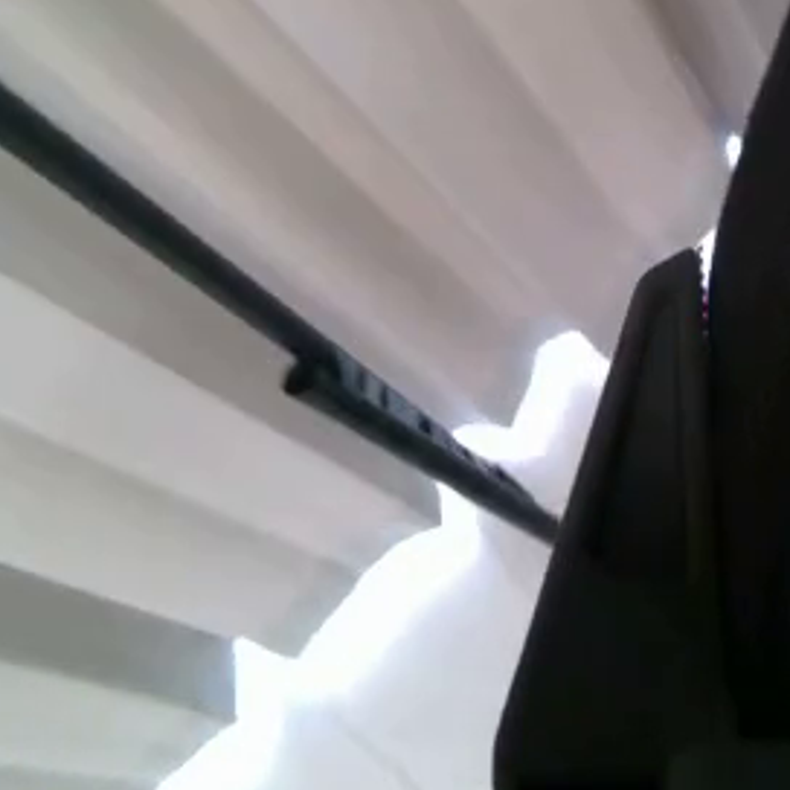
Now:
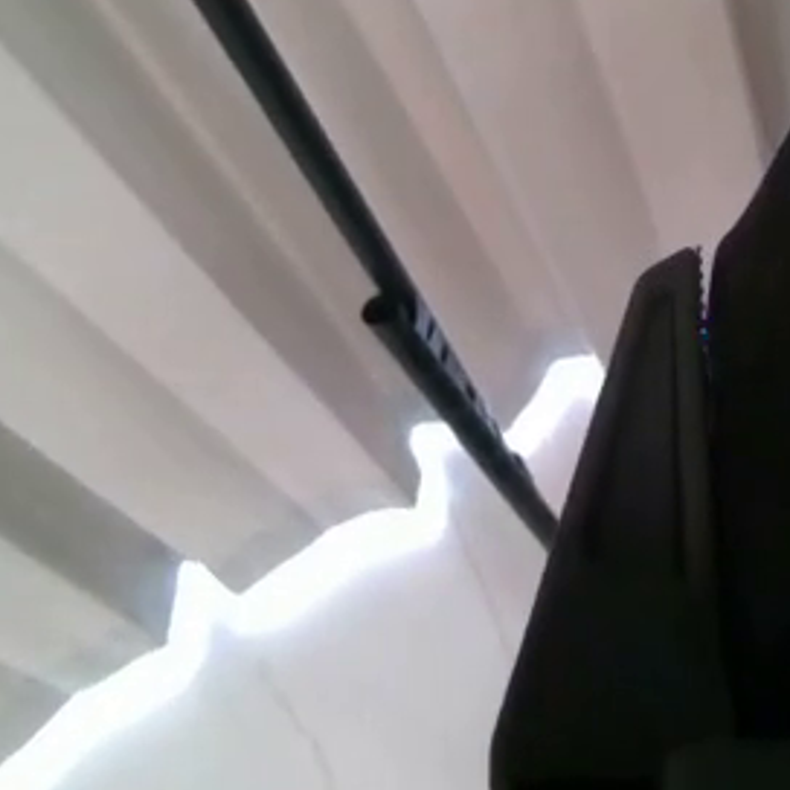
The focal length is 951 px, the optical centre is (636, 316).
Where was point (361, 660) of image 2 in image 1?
[425, 687]
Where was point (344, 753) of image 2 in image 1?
[431, 780]
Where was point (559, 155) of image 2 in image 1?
[479, 147]
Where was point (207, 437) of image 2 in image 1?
[213, 516]
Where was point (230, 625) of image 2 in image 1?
[297, 690]
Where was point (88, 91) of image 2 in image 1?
out of view
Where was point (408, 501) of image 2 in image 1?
[434, 522]
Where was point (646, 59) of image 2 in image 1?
[539, 27]
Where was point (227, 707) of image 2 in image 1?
[310, 763]
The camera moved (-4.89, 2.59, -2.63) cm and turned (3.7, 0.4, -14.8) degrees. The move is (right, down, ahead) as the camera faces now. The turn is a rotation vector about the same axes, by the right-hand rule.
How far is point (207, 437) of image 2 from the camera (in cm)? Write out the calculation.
In image 1: (213, 516)
Lens distortion: small
Corrected for the turn = (213, 516) rotated by (-3.7, -0.4, 14.8) degrees = (154, 463)
Shift in x = 154 − 207 = -53 px
Pixels from centre = 154 − 636 = -482 px
Depth = (focal length × move right − pixels from centre × move ahead) / shift = (951 × (-4.89) − (-482) × (-2.63)) / (-53) = (-4650.39 − 1267.66) / (-53) = -5918.05 / (-53) = 111.7 cm
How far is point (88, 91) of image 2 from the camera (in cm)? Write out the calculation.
In image 1: out of view, so can't triangulate
Estimated depth ≈ 84.0 cm
